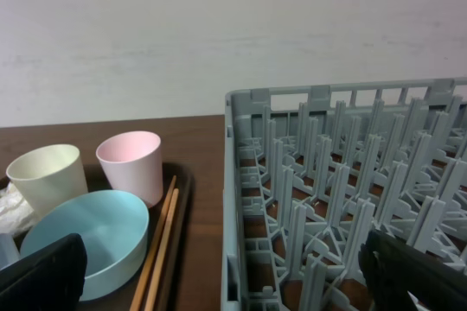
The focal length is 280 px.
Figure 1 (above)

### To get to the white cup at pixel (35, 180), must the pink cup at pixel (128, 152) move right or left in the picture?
Left

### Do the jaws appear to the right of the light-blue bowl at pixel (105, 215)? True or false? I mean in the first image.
True

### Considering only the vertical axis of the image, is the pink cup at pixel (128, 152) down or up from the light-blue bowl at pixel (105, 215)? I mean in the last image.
Up

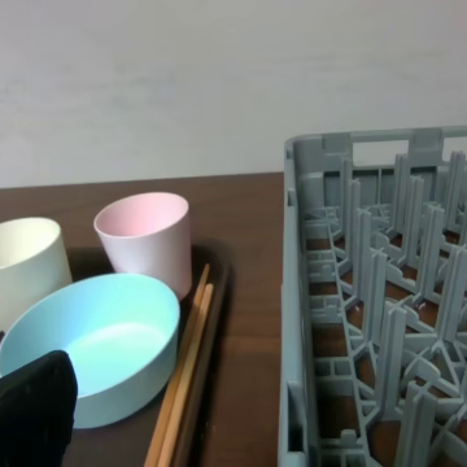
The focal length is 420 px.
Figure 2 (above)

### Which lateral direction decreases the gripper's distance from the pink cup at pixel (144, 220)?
Left

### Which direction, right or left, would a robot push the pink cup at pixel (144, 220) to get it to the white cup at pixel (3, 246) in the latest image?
Left

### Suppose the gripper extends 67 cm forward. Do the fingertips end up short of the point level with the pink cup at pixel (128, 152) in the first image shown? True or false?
False

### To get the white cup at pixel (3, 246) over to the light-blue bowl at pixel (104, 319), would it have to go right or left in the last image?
Right

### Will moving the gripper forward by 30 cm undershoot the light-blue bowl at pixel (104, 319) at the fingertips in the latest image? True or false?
False

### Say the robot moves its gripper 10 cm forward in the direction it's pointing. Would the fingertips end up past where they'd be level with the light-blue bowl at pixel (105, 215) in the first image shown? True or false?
False

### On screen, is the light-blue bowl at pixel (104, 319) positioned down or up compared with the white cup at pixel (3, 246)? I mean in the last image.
Down

